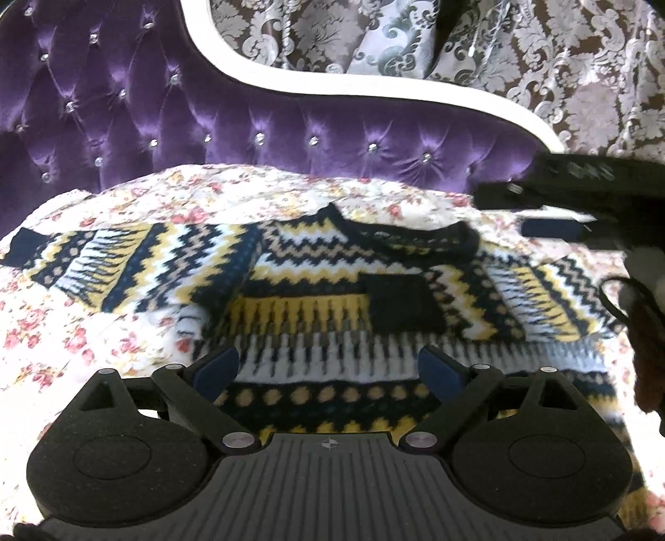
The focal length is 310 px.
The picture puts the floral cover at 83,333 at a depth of 17.6 cm.
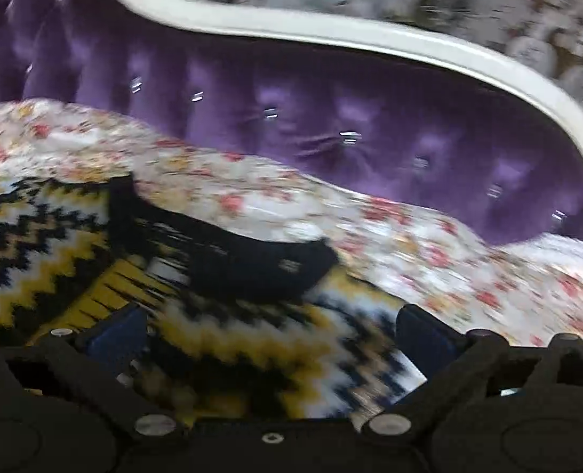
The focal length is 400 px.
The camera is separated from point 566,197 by 39.5 cm.
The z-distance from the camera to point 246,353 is 19.7 cm.
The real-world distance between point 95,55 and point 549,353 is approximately 55.8 cm.
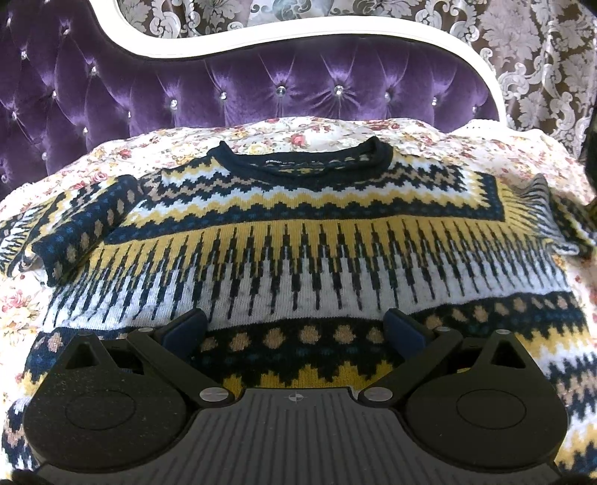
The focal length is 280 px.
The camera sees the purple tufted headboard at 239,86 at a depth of 39.0 cm.
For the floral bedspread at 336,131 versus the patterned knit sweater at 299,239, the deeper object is the floral bedspread.
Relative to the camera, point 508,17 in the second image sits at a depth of 35.7 cm.
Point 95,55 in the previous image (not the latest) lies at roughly 44.5 cm from the camera.
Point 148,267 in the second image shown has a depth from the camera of 23.3 cm.
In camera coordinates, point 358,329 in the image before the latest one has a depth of 23.2 cm.
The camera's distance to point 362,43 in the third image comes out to 35.5 cm.
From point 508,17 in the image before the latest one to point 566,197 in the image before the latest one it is 22.4 cm.
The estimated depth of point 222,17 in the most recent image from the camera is 34.9 cm.
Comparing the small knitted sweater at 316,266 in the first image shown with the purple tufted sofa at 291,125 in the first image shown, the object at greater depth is the purple tufted sofa.
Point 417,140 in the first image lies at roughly 45.9 cm from the camera.
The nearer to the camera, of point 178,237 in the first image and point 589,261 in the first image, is point 178,237 in the first image.
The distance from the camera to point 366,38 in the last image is 35.2 cm.
